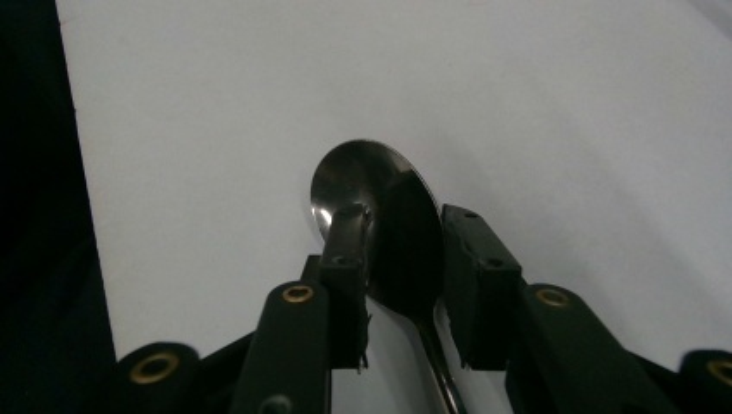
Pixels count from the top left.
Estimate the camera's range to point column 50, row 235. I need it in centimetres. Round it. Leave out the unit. 21
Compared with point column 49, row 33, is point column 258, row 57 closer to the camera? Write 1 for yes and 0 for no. 1
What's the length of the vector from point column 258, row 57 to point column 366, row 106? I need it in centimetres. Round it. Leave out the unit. 5
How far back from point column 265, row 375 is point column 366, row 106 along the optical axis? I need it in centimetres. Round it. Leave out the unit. 9
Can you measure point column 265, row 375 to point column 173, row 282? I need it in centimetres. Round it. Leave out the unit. 8
